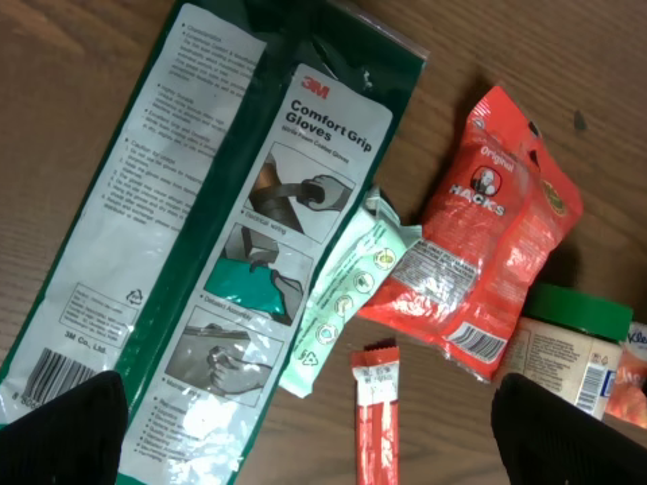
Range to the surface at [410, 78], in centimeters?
About 26 centimeters
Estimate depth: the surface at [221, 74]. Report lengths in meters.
About 0.23 meters
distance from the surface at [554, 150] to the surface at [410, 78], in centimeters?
About 14 centimeters
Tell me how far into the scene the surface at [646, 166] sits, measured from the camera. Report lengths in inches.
About 14 inches
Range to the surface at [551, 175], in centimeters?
About 30 centimeters
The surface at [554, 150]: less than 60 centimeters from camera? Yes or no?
Yes
